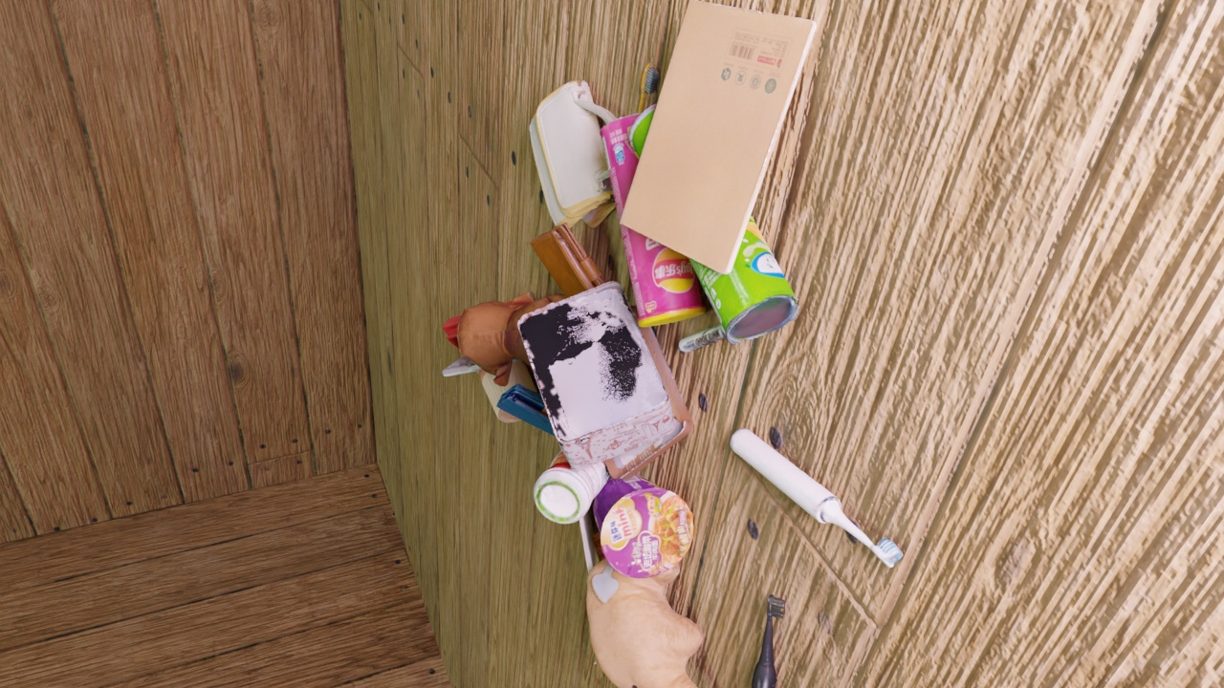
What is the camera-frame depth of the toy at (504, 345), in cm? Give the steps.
Edges: (461, 353), (562, 297)
Real size across the view ≈ 16.6 cm
Size in the image = √((562 - 461)² + (353 - 297)²) = 115 px
Focal length ≈ 880 px
Distance from the camera = focal length × real size / size in the image = 880 × 16.6 / 115 = 127.0 cm
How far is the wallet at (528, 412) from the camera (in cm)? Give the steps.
Edges: (496, 403), (553, 430)
Real size across the view ≈ 9.2 cm
Size in the image = √((553 - 496)² + (430 - 403)²) = 63 px
Distance from the camera = focal length × real size / size in the image = 880 × 9.2 / 63 = 128.5 cm
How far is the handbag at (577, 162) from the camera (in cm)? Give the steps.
Edges: (578, 80), (569, 227)
Real size across the view ≈ 17.9 cm
Size in the image = √((578 - 569)² + (227 - 80)²) = 147 px
Distance from the camera = focal length × real size / size in the image = 880 × 17.9 / 147 = 107.2 cm
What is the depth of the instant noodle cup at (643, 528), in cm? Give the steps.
Edges: (593, 516), (693, 516)
Real size across the view ≈ 12.0 cm
Size in the image = 693 - 593 = 100 px
Distance from the camera = focal length × real size / size in the image = 880 × 12.0 / 100 = 105.6 cm
